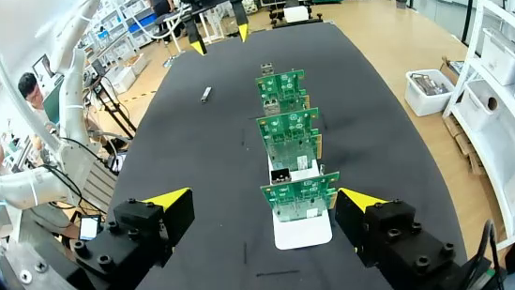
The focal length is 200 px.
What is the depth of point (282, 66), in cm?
53.7
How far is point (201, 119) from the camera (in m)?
0.45
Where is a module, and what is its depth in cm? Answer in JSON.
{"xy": [294, 145], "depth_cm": 23.7}
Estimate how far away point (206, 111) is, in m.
0.47
